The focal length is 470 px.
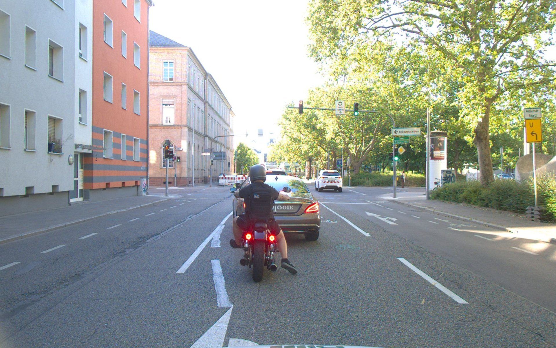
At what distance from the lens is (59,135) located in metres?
18.7

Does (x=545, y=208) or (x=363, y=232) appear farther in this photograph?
(x=545, y=208)

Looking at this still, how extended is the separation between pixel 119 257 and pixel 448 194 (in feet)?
63.3

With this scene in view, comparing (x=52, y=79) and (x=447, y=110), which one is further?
(x=447, y=110)

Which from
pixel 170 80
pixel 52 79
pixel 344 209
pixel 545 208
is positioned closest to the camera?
pixel 545 208

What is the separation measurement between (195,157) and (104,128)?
3040cm

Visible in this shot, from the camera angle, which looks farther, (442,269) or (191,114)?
(191,114)

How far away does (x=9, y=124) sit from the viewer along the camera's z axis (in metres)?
14.9

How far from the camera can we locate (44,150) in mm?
17174

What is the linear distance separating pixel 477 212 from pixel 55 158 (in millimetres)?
16485

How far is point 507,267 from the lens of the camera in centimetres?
790

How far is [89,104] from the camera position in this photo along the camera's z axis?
21.5 metres

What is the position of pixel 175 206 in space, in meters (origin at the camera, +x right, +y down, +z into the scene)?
(-4.94, 1.55, 21.47)

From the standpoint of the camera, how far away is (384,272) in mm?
7361

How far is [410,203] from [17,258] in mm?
19101

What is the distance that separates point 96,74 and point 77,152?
12.3ft

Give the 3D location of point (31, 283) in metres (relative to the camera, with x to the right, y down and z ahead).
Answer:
(-3.62, 1.54, 6.75)

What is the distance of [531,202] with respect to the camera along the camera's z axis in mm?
15904

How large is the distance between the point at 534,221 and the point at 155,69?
41.1 metres

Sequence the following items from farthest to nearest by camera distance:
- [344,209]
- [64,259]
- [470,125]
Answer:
[470,125], [344,209], [64,259]

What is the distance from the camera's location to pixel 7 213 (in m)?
15.1

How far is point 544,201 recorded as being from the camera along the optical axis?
1539 cm

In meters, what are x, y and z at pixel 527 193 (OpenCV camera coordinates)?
(8.50, 0.75, 16.24)
